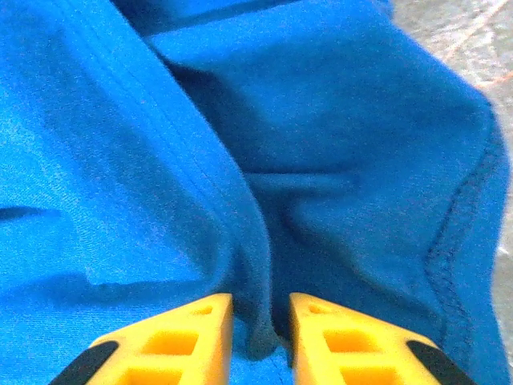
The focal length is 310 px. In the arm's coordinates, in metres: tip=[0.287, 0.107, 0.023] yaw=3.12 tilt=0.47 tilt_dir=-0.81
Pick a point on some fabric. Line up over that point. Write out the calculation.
Fabric: pixel (262, 150)
Spot straight below the gripper: (261, 307)
Error right in the picture ≈ -0.002 m
Error up in the picture ≈ 0.046 m
Picture right, in the arm's axes = (cos(yaw), sin(yaw)) = (cos(3.12), sin(3.12)) = (-1.000, 0.022)
Picture up, in the arm's axes = (-sin(yaw), cos(yaw)) = (-0.022, -1.000)
Move = error right × picture right + error up × picture up = -0.002 × (-1.000, 0.022) + 0.046 × (-0.022, -1.000) = (0.001, -0.046) m
New position = tip + move = (0.287, 0.107) + (0.001, -0.046) = (0.288, 0.061) m
Length of the move = √(0.001² + (-0.046)²) = 0.046 m
Lined up already (within 0.02 m)? 0.046 ≥ 0.02, so no
